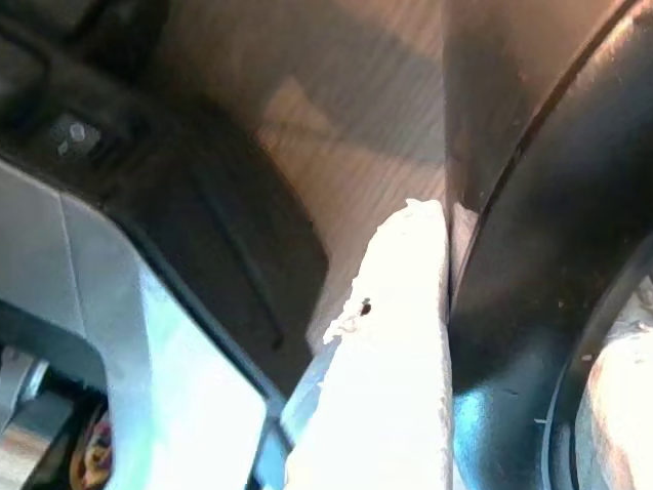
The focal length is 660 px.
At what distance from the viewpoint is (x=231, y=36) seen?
0.505 m

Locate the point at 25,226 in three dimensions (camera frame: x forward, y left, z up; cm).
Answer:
(31.1, 12.7, 0.8)

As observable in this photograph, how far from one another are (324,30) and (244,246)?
7.66 inches

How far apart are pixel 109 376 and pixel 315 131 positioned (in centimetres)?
24.7

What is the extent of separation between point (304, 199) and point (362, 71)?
12.5cm

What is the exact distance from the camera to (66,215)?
29.9cm

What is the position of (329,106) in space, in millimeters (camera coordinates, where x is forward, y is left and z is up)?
(517, -5, 106)

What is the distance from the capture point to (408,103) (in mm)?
492

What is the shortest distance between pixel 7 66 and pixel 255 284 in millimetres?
151

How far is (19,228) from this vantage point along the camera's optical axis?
0.313m

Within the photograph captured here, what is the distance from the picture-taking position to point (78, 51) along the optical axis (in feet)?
1.193

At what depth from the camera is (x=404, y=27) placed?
1.506 feet

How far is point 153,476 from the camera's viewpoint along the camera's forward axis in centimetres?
43.5

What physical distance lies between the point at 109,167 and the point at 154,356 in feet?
0.341

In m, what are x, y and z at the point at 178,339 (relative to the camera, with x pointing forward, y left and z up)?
(0.341, 0.070, -0.047)

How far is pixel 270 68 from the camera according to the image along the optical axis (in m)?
0.512

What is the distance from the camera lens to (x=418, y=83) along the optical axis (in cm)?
48.1
